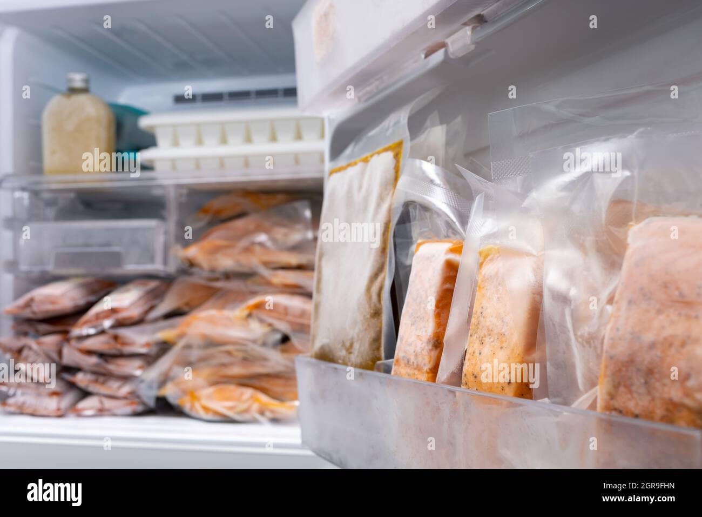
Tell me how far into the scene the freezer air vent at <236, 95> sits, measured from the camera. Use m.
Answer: 1.351 m.
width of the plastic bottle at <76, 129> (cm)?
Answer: 10.3 cm.
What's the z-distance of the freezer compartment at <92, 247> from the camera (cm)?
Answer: 122.3 cm.
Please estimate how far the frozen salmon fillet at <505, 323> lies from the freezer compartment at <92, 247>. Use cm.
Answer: 70.5 cm.
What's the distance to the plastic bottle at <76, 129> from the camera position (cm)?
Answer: 123.9 cm.
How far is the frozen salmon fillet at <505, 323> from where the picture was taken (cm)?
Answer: 71.0 cm.
